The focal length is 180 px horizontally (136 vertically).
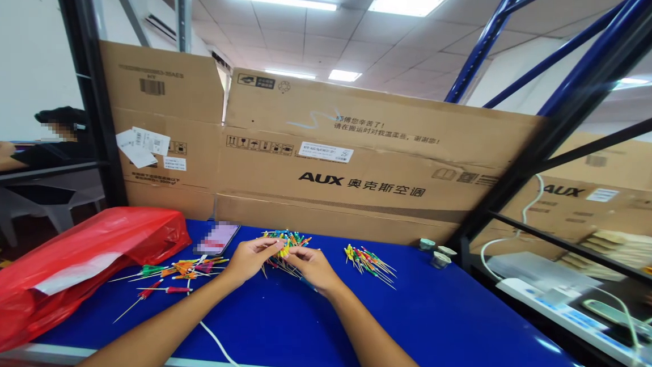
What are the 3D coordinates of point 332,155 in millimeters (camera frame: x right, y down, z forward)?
(12, -102, 520)

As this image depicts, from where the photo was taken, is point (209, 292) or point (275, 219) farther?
point (275, 219)

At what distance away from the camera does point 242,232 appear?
21.19 inches

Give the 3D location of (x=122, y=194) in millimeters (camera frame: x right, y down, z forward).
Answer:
(-652, 47, 446)

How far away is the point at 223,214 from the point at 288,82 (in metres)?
0.540

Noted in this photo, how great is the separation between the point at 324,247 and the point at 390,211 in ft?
0.850

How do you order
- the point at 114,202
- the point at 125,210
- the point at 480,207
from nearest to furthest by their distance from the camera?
1. the point at 125,210
2. the point at 114,202
3. the point at 480,207

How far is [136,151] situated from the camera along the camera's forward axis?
0.398 meters

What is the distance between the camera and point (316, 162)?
52.0cm

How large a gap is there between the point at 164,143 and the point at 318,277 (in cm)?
56.9

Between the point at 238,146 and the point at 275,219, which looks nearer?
the point at 238,146

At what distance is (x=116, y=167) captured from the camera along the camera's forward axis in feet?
1.308

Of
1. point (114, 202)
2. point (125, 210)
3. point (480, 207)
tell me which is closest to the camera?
point (125, 210)

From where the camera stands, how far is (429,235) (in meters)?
0.733

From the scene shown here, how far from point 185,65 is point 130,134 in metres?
0.274

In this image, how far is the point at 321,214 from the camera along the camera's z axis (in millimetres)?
599

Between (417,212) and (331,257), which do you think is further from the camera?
(417,212)

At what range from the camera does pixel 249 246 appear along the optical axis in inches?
13.84

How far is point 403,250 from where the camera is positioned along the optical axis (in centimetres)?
68.9

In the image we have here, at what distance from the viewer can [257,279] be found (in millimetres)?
387

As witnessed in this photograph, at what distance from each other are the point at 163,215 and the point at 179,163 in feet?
0.669

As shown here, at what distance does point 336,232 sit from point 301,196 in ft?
0.700

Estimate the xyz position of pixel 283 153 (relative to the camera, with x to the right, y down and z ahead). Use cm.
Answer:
(-11.8, -11.1, 48.6)
